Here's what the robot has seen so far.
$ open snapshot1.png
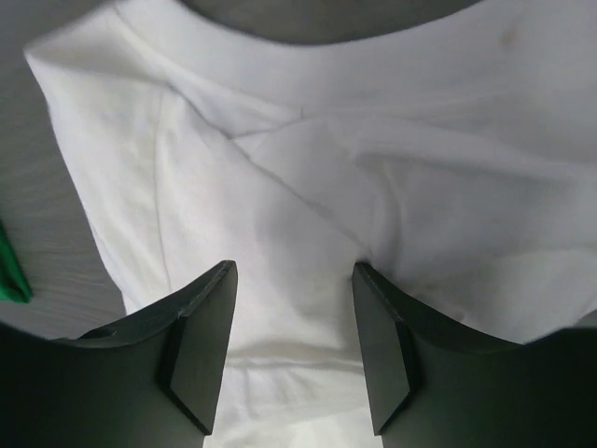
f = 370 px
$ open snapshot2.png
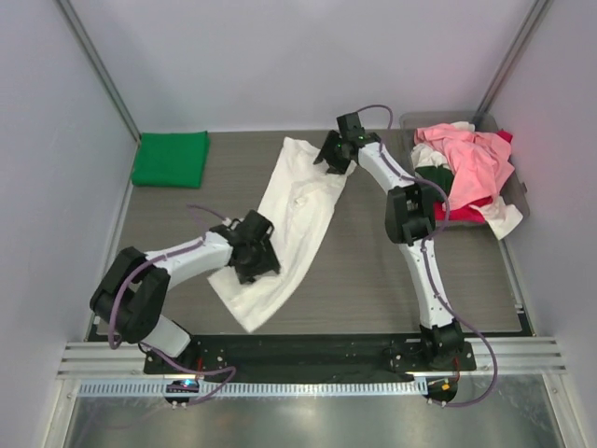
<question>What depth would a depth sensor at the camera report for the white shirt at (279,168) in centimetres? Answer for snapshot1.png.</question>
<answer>15.6 cm</answer>
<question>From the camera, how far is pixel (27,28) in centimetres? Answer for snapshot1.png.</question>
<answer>23.7 cm</answer>
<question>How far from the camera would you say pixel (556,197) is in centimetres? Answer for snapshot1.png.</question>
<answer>10.6 cm</answer>
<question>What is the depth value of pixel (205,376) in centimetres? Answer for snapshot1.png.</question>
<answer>10.2 cm</answer>
